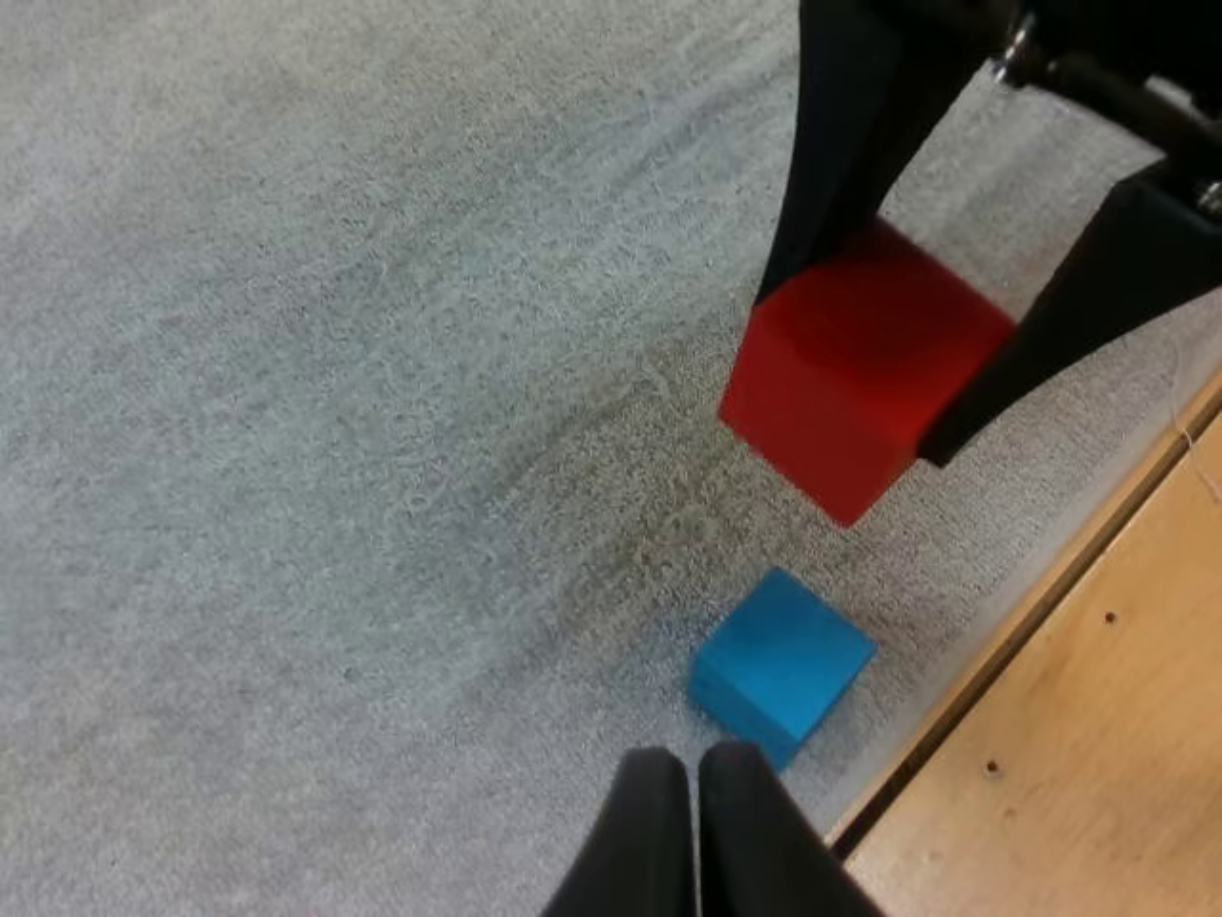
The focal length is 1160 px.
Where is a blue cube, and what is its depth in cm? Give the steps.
Location: (781, 661)
Edge pixels: (719, 623), (829, 708)
Size in the image = sqrt((829 - 719)**2 + (708 - 623)**2) = 139 px
Physical size ~ 4.0 cm
Distance = focal length * physical size / size in the image = 1160 * 4.0 / 139 = 33.4 cm
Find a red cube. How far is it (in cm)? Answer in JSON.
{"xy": [871, 367], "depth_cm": 22.4}
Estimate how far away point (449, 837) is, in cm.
35.6
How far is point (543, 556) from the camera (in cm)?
39.7
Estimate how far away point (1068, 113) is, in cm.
49.2
